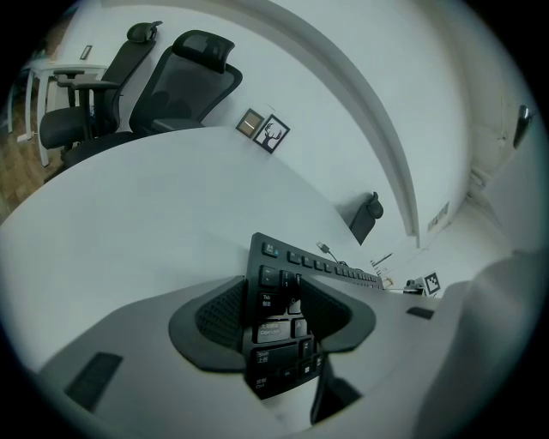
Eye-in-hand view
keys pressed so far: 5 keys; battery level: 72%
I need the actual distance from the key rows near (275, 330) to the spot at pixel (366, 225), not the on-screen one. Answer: 1333 millimeters
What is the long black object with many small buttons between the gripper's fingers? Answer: A computer keyboard
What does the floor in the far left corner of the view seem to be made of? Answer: Brown wood
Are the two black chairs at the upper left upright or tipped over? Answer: The two black chairs are standing upright.
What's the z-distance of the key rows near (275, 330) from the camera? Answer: 83 millimeters
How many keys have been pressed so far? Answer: 5 keys have been pressed so far.
